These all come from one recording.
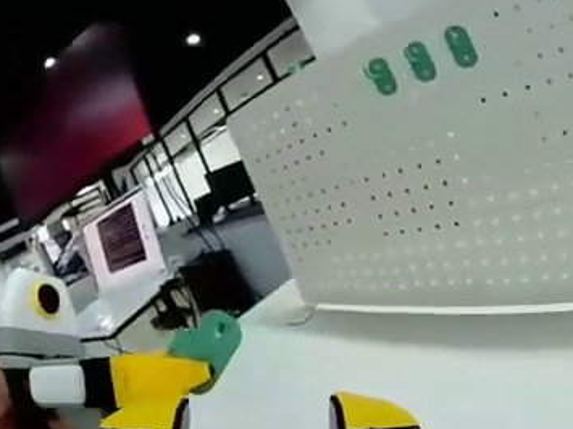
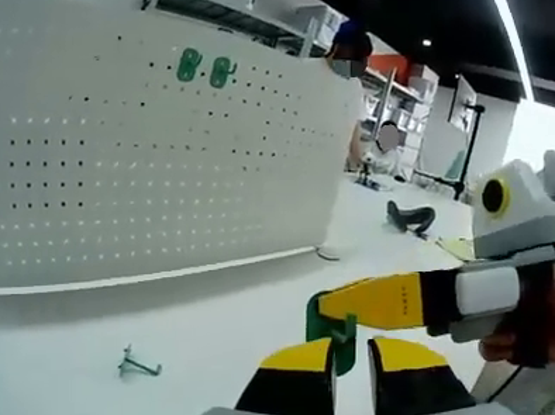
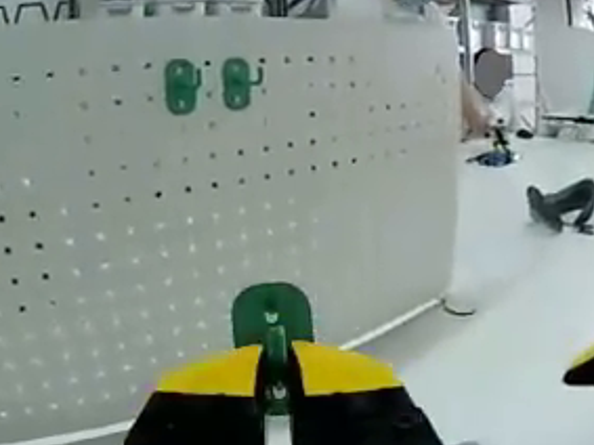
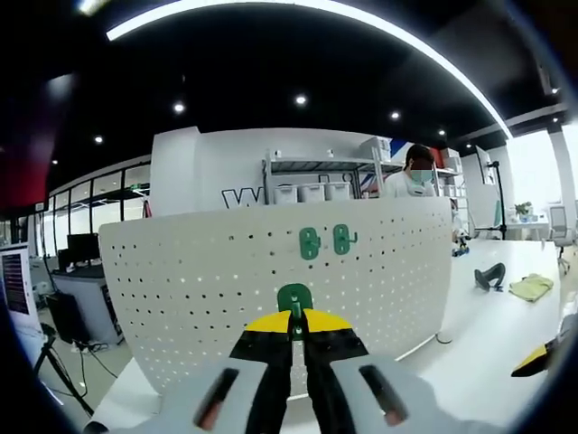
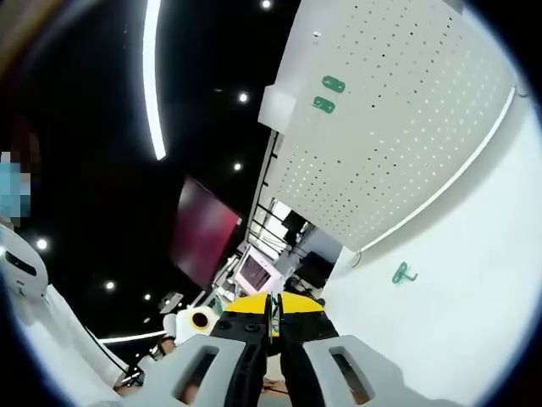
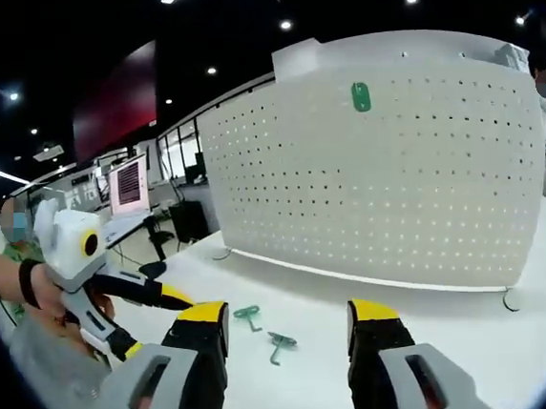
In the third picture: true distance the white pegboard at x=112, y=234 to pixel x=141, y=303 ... 0.2 ft
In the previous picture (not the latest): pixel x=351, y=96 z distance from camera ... 0.9 ft
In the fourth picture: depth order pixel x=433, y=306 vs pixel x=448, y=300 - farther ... pixel x=448, y=300
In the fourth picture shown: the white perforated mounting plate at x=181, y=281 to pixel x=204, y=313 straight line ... 0.2 ft
